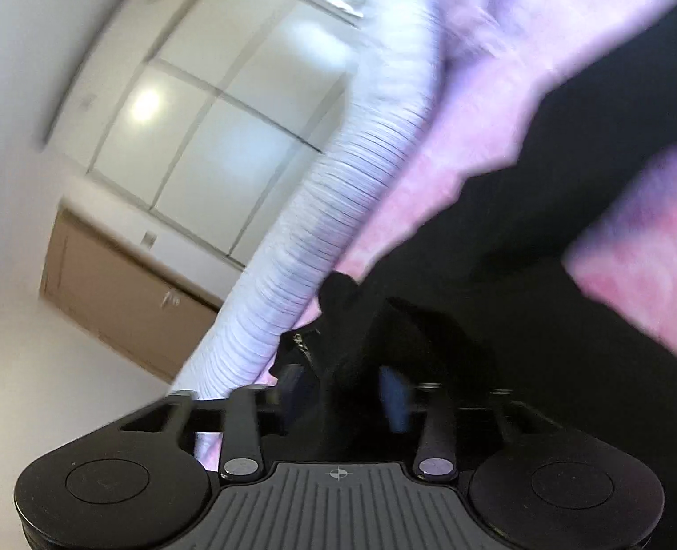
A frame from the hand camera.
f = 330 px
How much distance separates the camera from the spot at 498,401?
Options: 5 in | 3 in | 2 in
3 in
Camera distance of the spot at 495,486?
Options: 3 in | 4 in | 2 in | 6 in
2 in
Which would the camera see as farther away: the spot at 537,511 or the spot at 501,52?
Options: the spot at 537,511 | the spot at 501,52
the spot at 501,52
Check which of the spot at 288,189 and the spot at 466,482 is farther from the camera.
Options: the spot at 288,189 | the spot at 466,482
the spot at 288,189
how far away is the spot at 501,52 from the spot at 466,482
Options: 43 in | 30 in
30 in
